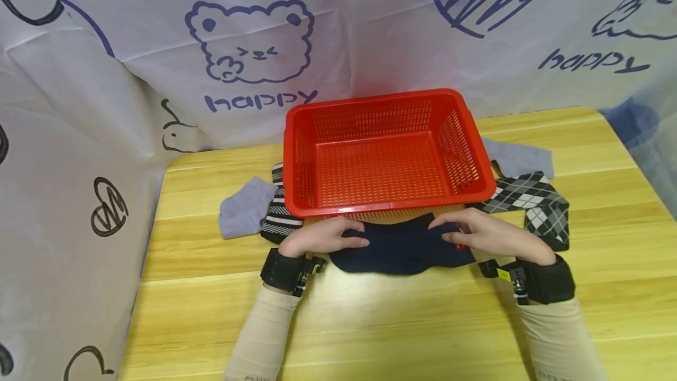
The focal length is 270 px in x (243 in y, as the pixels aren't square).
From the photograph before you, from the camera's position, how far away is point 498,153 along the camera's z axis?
1.867ft

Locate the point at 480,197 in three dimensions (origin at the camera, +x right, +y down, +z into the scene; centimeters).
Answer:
(22.7, 1.2, 43.1)

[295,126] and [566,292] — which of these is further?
[295,126]

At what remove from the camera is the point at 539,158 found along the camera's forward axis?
555 millimetres

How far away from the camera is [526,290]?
0.36 m

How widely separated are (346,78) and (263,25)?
0.557ft

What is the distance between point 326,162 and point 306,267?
0.907 ft

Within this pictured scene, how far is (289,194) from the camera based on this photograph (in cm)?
45.7

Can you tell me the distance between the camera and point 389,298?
46.6 cm

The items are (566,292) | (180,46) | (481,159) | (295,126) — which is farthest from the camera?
(295,126)

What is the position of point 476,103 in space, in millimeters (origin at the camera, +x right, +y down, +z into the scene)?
(294, -207, 573)

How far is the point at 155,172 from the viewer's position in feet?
2.00

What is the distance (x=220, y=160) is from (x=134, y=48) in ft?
0.99

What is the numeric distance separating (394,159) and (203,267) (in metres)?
0.46

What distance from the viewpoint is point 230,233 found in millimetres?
534

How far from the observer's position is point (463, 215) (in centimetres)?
39.0

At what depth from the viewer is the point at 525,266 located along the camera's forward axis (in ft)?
1.16

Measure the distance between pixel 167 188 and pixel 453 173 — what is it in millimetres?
619

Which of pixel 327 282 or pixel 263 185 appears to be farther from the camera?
pixel 263 185

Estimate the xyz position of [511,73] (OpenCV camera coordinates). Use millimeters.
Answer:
(314, -238, 489)

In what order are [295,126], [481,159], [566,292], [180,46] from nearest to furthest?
[566,292], [180,46], [481,159], [295,126]

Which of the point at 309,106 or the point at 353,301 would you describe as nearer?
the point at 353,301

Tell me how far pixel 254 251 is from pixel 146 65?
38.2cm
